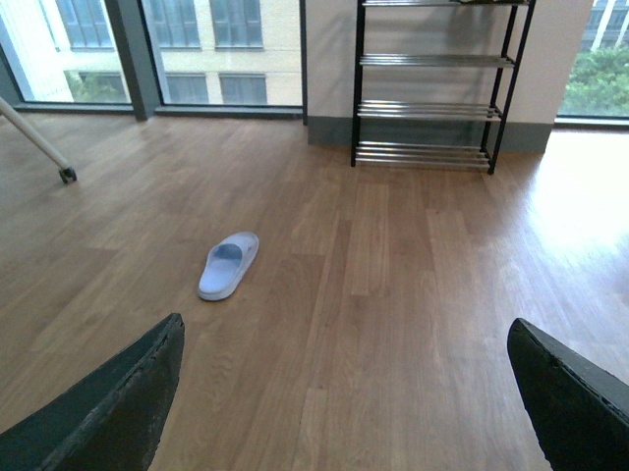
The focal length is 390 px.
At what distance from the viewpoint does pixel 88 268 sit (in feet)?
3.163

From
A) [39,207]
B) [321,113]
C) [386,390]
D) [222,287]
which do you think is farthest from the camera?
[321,113]

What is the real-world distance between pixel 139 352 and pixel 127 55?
2.139 meters

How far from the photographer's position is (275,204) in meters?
1.240

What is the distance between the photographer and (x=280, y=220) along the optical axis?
1157mm

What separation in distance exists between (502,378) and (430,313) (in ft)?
0.616

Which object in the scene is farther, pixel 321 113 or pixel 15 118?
pixel 321 113

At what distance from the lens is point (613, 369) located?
2.296 feet

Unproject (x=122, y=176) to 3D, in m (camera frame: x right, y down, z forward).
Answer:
(-0.702, -0.234, 1.420)

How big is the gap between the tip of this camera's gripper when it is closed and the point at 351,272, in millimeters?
854

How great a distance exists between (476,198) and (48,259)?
1261 mm

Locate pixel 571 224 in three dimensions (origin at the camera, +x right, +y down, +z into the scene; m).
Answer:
(0.763, -0.047, 1.153)

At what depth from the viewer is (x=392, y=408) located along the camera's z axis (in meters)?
0.647

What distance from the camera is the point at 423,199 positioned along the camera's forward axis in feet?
4.176

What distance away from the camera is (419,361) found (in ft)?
2.384

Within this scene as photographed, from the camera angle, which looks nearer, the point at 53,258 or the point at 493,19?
the point at 53,258

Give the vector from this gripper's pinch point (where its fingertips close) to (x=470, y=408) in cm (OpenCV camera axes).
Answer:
(25.0, 25.8, 54.5)

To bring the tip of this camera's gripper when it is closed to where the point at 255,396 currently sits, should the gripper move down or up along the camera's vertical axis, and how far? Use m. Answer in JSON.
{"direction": "down", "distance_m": 0.246}

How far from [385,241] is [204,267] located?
1.560 ft

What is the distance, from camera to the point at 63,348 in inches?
29.61

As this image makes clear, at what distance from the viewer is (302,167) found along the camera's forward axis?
1493mm

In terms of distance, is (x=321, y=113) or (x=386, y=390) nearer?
(x=386, y=390)

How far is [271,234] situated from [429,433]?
0.652 meters

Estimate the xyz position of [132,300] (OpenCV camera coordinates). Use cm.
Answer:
(-40.7, 13.6, 86.9)

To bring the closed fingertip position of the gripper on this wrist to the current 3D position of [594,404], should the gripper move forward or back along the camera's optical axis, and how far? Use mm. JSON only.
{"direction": "back", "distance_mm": 29}

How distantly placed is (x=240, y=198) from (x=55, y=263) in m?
0.542

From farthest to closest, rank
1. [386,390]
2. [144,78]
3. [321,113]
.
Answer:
[144,78]
[321,113]
[386,390]
